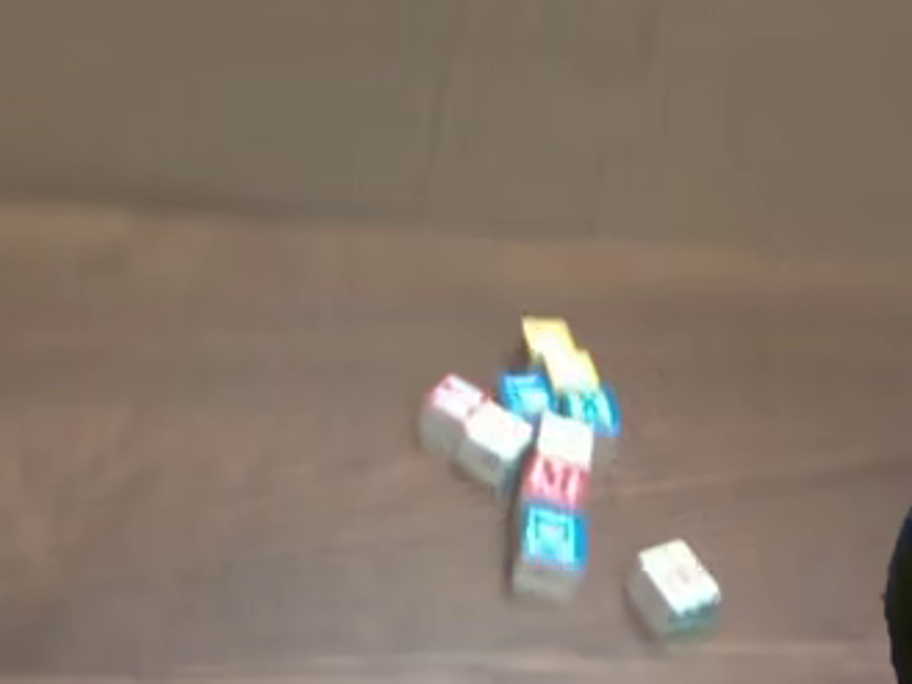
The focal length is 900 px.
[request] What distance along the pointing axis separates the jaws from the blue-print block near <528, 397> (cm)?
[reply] 36
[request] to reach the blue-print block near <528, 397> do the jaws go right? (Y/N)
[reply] Y
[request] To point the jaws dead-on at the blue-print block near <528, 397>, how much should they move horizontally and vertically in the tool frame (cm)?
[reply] right: 7; down: 25
